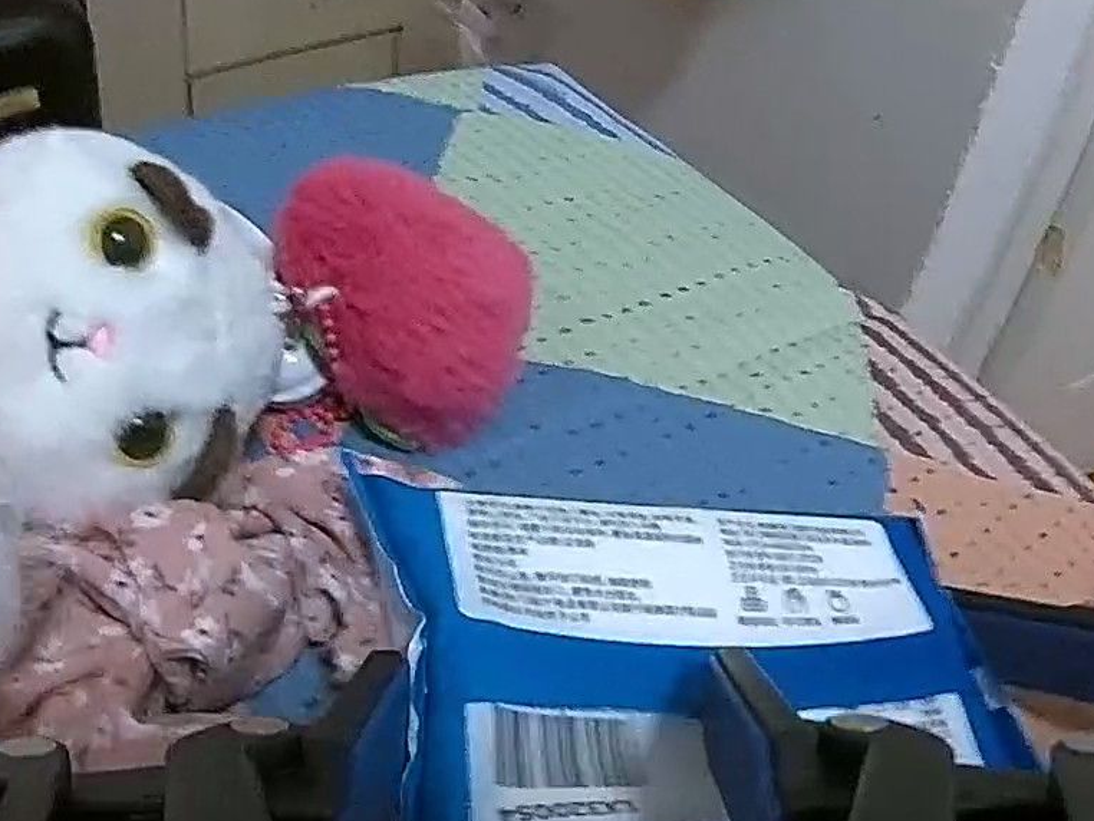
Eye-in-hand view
<question>Looking at this photo's reflection in a mirror, which side of the picture is the white panda plush at (95, 319) on, right or left?</question>
<answer>right</answer>
<question>For someone standing opposite the camera and facing it, is the white panda plush at (95, 319) to their right or left of the pink fuzzy toy at (422, 319)?</question>
<answer>right</answer>
<question>If this photo were rotated 180 degrees, which would then sit nearer the top edge, the white panda plush at (95, 319) or the blue wipes pack at (566, 630)?</question>
<answer>the blue wipes pack</answer>
